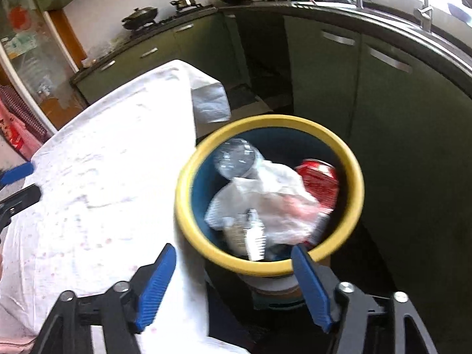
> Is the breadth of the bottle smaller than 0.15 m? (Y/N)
Y
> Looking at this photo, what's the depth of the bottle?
Around 0.279 m
